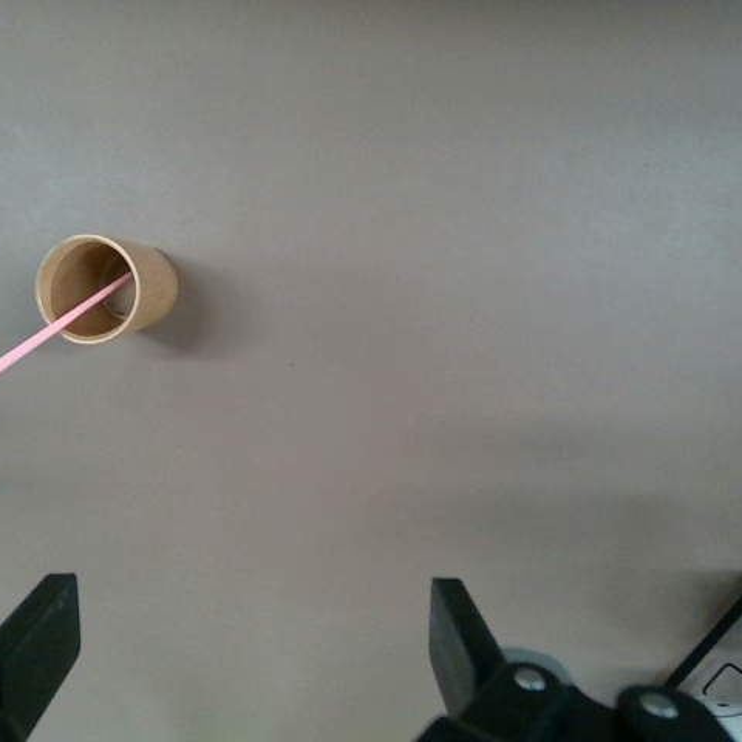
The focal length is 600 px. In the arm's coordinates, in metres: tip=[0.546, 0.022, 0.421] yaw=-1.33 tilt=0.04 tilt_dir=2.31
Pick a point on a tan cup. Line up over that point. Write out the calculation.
Tan cup: pixel (82, 263)
Going straight down, the gripper lands at: (299, 376)
Gap right in the picture ≈ -0.179 m
Gap up in the picture ≈ 0.108 m
Picture right, in the arm's axes = (cos(yaw), sin(yaw)) = (cos(-1.33), sin(-1.33)) = (0.238, -0.971)
Picture up, in the arm's axes = (-sin(yaw), cos(yaw)) = (0.971, 0.238)
Move = gap right × picture right + gap up × picture up = -0.179 × (0.238, -0.971) + 0.108 × (0.971, 0.238) = (0.062, 0.200) m
Target = tip + move = (0.546, 0.022) + (0.062, 0.200) = (0.608, 0.222) m
Length of the move = √(0.062² + 0.200²) = 0.209 m
Already lined up (within 0.02 m)? 0.209 ≥ 0.02, so no
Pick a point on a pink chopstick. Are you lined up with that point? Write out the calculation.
Pink chopstick: pixel (16, 354)
Going straight down, the gripper lands at: (299, 376)
Gap right in the picture ≈ -0.195 m
Gap up in the picture ≈ 0.041 m
Picture right, in the arm's axes = (cos(yaw), sin(yaw)) = (cos(-1.33), sin(-1.33)) = (0.238, -0.971)
Picture up, in the arm's axes = (-sin(yaw), cos(yaw)) = (0.971, 0.238)
Move = gap right × picture right + gap up × picture up = -0.195 × (0.238, -0.971) + 0.041 × (0.971, 0.238) = (-0.007, 0.199) m
Target = tip + move = (0.546, 0.022) + (-0.007, 0.199) = (0.539, 0.221) m
Length of the move = √((-0.007)² + 0.199²) = 0.199 m
Lined up (within 0.02 m)? 0.199 ≥ 0.02, so no
